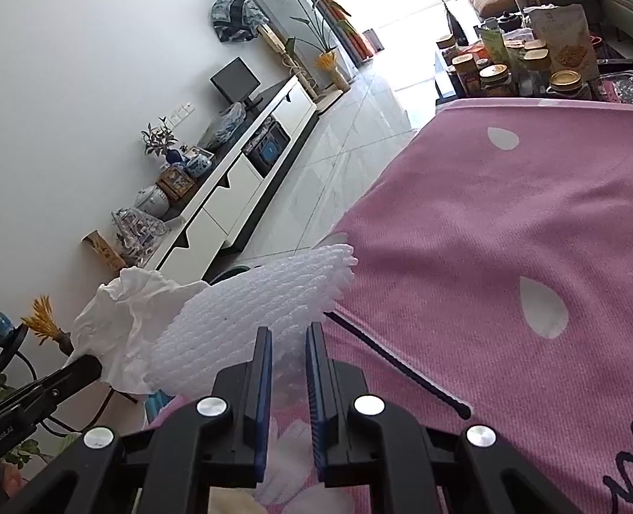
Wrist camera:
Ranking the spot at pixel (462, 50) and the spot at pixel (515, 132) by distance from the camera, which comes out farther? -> The spot at pixel (462, 50).
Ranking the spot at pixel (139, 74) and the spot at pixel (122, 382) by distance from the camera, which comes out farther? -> The spot at pixel (139, 74).
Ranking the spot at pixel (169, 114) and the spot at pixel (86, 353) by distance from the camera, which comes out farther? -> The spot at pixel (169, 114).
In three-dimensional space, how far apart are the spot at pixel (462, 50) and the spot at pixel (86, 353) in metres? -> 1.320 m.
